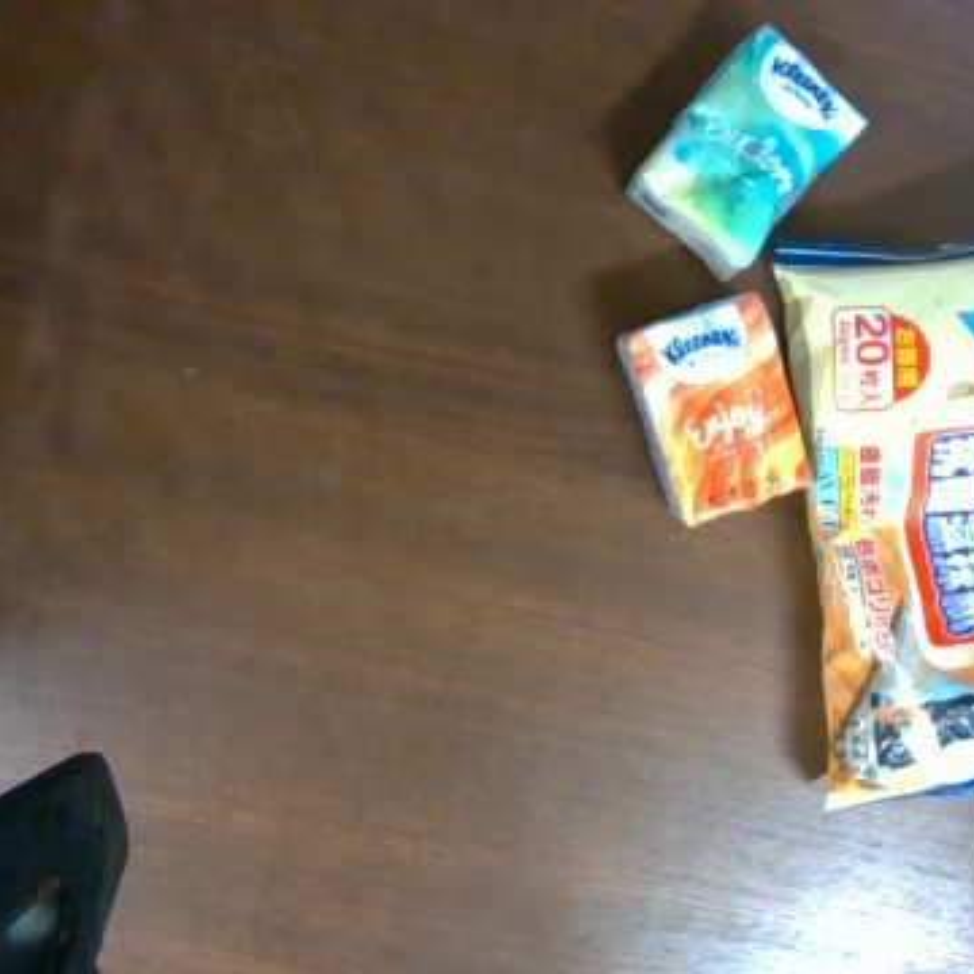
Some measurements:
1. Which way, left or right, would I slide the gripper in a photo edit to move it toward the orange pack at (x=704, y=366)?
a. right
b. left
a. right
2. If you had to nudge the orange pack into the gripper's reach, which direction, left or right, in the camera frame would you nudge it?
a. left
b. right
a. left
